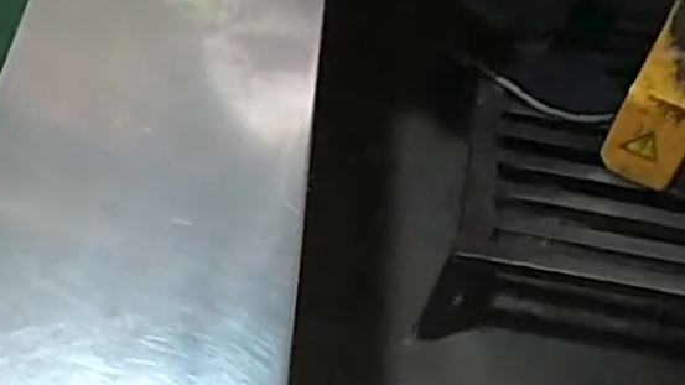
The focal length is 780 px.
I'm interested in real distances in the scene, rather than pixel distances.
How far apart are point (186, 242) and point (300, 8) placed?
22.0 centimetres

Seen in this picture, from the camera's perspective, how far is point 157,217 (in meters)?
0.501

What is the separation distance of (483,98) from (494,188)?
0.168 m

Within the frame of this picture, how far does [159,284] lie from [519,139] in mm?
822

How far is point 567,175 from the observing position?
1174 millimetres

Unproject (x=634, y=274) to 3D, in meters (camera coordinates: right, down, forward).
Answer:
(0.398, 0.114, 1.084)

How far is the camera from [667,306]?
123.3cm

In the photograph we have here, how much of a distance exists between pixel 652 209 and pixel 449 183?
0.308m

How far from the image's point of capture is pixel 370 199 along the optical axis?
1279 mm

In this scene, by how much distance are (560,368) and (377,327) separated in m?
0.302

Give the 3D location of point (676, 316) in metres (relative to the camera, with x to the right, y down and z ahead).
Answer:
(0.524, 0.197, 1.242)

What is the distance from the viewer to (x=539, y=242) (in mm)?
1095

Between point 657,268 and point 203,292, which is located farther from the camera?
point 657,268

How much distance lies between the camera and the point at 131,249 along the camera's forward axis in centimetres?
48.0

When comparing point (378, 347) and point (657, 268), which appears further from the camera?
point (378, 347)

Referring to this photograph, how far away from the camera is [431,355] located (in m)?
1.262

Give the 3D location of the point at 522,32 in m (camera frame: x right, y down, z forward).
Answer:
(0.280, -0.247, 1.272)

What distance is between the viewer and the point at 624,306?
4.090 feet

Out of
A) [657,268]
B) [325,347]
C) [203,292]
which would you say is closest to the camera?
[203,292]

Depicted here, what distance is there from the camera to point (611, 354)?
1.254 m

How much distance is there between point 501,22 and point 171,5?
767 mm

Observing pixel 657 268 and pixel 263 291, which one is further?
pixel 657 268

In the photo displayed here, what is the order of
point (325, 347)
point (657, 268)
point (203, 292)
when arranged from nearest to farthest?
point (203, 292)
point (657, 268)
point (325, 347)
